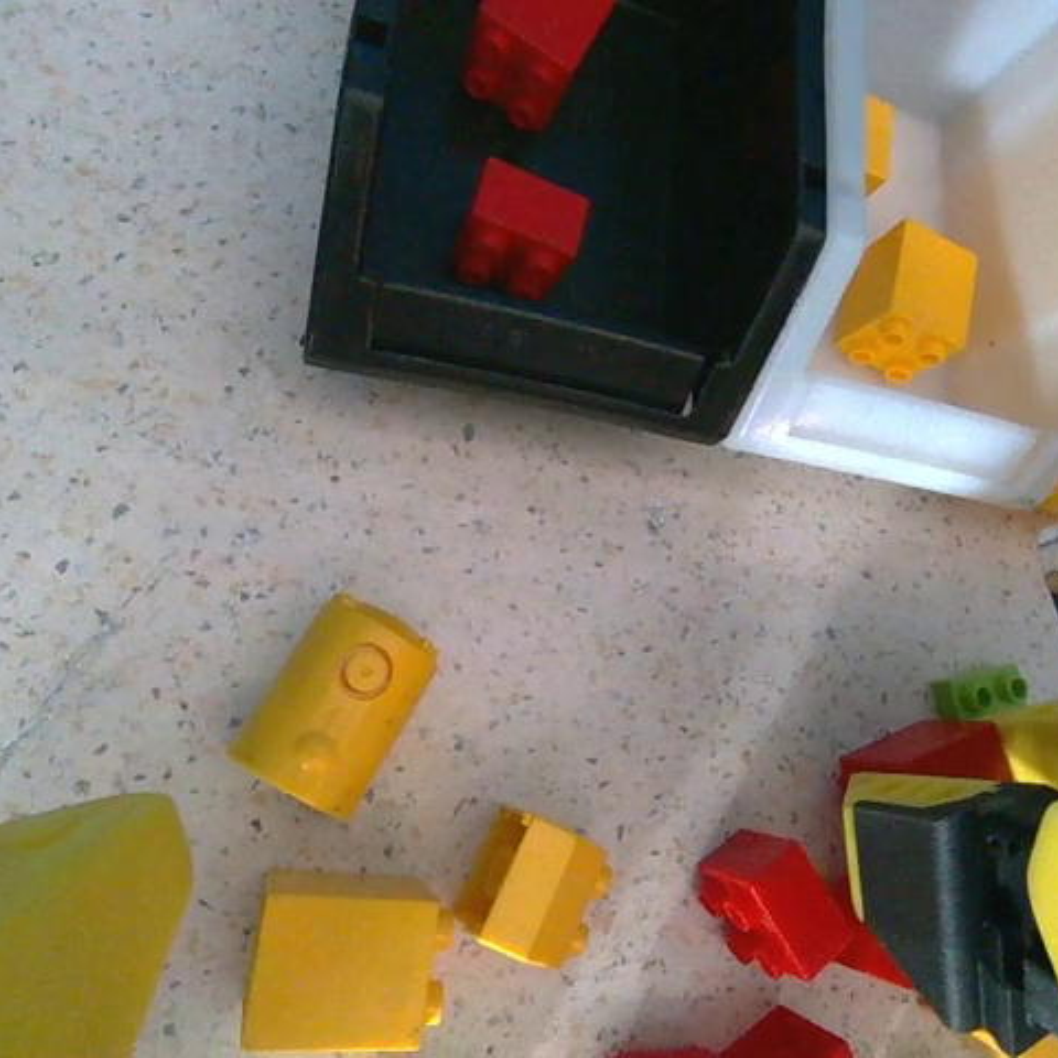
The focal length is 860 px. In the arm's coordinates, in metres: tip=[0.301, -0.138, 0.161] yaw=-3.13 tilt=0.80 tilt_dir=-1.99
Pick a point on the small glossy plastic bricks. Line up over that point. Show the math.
Small glossy plastic bricks: at (349, 706)
Where the gripper would land: (387, 778)
Error right in the image ~ -0.015 m
Error up in the image ~ 0.017 m
Image right, in the arm's axes = (cos(yaw), sin(yaw)) = (cos(-3.13), sin(-3.13)) = (-1.000, -0.012)
Image up, in the arm's axes = (-sin(yaw), cos(yaw)) = (0.012, -1.000)
Move = error right * image right + error up * image up = -0.015 * (-1.000, -0.012) + 0.017 * (0.012, -1.000) = (0.015, -0.017) m
Target = tip + move = (0.301, -0.138) + (0.015, -0.017) = (0.316, -0.155) m
Length of the move = sqrt(0.015**2 + (-0.017)**2) = 0.023 m
Lined up to begin with (within 0.02 m)? 0.023 >= 0.02, so no
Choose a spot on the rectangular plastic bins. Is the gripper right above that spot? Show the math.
Rectangular plastic bins: at (552, 364)
Where the gripper would land: (387, 778)
Error right in the image ~ 0.031 m
Error up in the image ~ 0.108 m
Image right, in the arm's axes = (cos(yaw), sin(yaw)) = (cos(-3.13), sin(-3.13)) = (-1.000, -0.012)
Image up, in the arm's axes = (-sin(yaw), cos(yaw)) = (0.012, -1.000)
Move = error right * image right + error up * image up = 0.031 * (-1.000, -0.012) + 0.108 * (0.012, -1.000) = (-0.030, -0.108) m
Target = tip + move = (0.301, -0.138) + (-0.030, -0.108) = (0.271, -0.246) m
Length of the move = sqrt((-0.030)**2 + (-0.108)**2) = 0.112 m
Lined up (within 0.02 m)? 0.112 >= 0.02, so no
